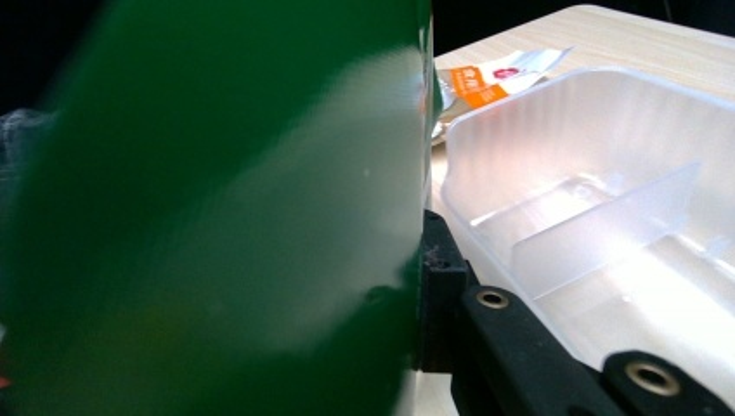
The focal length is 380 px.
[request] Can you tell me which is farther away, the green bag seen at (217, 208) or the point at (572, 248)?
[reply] The point at (572, 248).
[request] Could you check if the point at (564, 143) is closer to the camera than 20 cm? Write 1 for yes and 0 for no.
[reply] 0
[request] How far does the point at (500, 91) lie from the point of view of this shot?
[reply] 42.8 cm.
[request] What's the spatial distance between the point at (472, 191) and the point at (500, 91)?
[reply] 20.5 cm.
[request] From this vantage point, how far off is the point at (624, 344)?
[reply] 21.0 cm.
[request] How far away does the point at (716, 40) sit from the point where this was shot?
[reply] 40.6 cm.
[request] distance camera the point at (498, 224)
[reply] 29.2 cm.
